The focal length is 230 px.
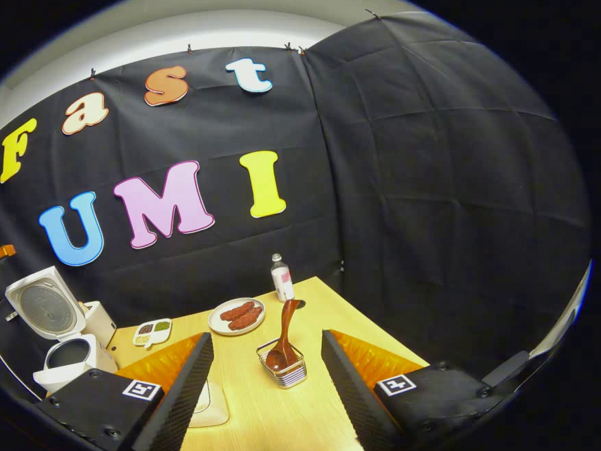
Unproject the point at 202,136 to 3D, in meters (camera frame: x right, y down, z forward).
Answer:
(-0.378, -0.420, 0.765)

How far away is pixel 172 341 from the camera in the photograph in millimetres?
541

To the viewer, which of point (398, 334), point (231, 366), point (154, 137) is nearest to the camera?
point (231, 366)

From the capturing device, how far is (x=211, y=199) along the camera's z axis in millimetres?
808

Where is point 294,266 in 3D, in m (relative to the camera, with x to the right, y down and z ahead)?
(-0.026, 0.212, 0.995)

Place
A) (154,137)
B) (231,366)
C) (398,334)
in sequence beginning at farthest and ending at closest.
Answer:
(398,334) > (154,137) > (231,366)

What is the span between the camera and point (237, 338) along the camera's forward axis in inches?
21.90

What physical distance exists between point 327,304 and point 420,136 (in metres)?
0.74

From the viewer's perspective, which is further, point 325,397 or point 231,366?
point 231,366

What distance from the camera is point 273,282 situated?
0.95 metres

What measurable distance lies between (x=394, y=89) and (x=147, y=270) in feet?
4.25

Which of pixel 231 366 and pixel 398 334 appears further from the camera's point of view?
pixel 398 334

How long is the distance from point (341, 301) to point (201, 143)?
33.37 inches

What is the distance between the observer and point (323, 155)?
1020mm

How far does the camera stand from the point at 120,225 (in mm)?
648

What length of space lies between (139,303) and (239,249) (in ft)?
1.75

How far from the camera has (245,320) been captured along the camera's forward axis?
62.9 centimetres

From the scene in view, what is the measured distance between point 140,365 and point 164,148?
887mm

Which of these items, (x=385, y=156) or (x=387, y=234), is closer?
(x=385, y=156)

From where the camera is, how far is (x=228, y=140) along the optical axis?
814 millimetres

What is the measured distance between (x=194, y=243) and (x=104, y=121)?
76.6 cm

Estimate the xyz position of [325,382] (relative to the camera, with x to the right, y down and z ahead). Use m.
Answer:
(0.073, 0.379, 0.359)

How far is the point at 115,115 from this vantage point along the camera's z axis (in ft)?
1.86
